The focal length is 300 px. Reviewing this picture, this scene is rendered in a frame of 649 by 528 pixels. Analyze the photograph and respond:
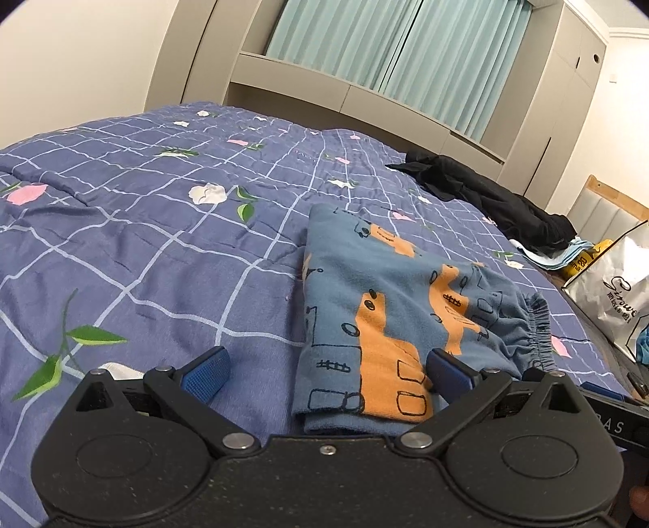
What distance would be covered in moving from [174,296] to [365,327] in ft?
0.382

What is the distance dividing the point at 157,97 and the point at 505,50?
2.659m

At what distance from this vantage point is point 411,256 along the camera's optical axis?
0.745 ft

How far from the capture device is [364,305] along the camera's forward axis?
0.530ft

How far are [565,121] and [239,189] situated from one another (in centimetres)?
247.1

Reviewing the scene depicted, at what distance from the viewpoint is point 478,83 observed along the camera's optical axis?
1818 millimetres

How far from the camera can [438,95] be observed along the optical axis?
1898mm

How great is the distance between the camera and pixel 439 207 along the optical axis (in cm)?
67.2

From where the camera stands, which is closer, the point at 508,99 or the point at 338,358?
the point at 338,358

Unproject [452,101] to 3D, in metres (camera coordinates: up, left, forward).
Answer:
(1.383, -0.958, 1.918)

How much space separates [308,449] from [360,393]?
2.51 inches

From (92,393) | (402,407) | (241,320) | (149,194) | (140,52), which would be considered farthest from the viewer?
(140,52)

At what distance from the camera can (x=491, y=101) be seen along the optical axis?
6.215 ft

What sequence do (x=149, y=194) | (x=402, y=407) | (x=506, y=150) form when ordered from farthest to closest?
(x=506, y=150), (x=149, y=194), (x=402, y=407)

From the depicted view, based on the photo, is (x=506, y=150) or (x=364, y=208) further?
(x=506, y=150)

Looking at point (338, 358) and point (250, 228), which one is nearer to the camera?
point (338, 358)

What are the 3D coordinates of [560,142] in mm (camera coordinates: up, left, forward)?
(1034, -1743, 1606)

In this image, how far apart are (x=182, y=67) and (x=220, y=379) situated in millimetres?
2025

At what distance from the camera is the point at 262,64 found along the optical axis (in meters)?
1.428

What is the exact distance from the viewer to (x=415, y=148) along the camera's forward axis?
174.4cm

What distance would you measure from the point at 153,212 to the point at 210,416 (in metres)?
0.221

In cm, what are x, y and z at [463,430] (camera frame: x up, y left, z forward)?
(-3.8, -3.4, 6.5)

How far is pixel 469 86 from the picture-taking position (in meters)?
1.840
